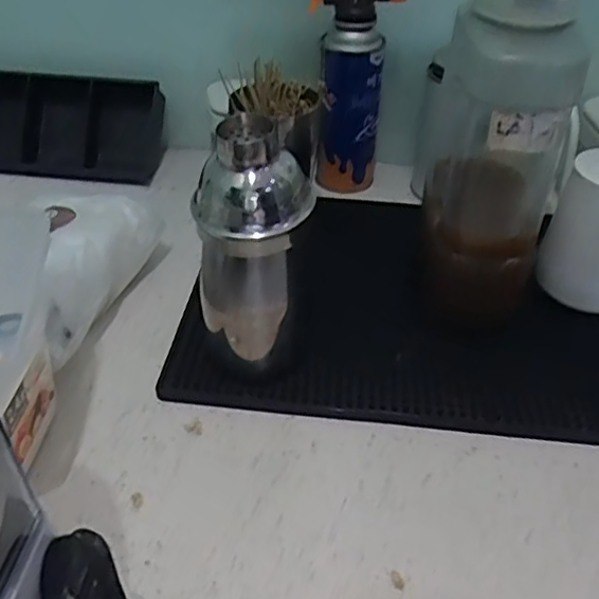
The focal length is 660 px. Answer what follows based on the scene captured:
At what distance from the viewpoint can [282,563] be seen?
1.324ft

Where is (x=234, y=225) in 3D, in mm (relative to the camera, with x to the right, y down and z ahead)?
(-42, -47, 426)

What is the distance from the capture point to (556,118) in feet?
1.40

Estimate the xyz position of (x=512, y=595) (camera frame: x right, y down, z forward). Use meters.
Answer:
(0.125, 0.173, 0.394)

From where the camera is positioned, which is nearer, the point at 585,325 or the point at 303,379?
the point at 303,379

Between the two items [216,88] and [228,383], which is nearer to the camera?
[228,383]

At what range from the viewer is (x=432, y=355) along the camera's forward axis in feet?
1.73

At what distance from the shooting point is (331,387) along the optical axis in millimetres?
501

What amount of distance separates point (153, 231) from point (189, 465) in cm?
23.2

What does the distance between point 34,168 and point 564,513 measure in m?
0.62

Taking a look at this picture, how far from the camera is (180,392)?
49.9 cm

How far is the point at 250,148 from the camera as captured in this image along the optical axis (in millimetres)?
410

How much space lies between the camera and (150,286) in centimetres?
58.4

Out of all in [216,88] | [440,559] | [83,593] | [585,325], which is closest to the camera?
[83,593]

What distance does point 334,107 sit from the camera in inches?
25.70

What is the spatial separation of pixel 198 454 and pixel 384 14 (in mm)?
482

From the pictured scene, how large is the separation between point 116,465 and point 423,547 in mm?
209

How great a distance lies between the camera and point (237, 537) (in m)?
0.42

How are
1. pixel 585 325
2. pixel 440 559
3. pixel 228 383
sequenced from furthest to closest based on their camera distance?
pixel 585 325 → pixel 228 383 → pixel 440 559

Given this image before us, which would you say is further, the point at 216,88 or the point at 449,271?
the point at 216,88

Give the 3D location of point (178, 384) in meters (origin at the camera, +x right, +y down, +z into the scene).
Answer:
(-0.092, 0.064, 0.502)

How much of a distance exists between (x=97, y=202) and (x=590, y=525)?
1.479 feet

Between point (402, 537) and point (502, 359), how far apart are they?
0.17 m
